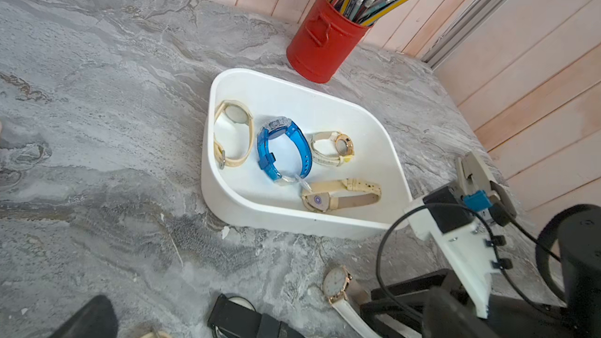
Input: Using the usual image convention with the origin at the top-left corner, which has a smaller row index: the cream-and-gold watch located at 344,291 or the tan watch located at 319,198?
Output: the tan watch
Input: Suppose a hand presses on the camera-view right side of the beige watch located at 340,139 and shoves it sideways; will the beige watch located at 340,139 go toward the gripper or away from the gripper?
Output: toward the gripper
